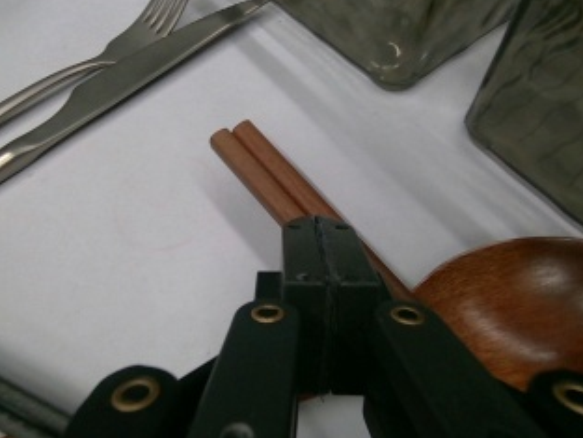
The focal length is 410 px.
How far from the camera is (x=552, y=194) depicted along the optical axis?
127 mm

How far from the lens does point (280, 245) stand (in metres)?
0.13

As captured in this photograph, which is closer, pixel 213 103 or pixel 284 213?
pixel 284 213

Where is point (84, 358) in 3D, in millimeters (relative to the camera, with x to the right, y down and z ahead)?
(-63, 42, 120)

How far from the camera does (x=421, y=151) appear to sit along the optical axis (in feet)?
0.47

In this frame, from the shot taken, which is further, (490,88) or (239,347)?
(490,88)

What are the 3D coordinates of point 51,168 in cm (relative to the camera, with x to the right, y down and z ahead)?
(-9.5, -2.0, 15.5)

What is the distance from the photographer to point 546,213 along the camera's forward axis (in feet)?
0.43

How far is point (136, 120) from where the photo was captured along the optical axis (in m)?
0.16

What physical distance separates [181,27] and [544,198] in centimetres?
16.7

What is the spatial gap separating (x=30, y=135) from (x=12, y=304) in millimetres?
69

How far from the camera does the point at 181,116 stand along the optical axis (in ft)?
0.53

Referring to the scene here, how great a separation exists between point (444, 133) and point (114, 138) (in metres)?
0.13

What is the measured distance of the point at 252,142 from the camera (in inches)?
5.13

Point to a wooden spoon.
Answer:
(539, 302)

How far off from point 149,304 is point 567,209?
0.13m

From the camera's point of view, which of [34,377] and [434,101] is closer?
[34,377]

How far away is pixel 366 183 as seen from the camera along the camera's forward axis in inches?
5.54
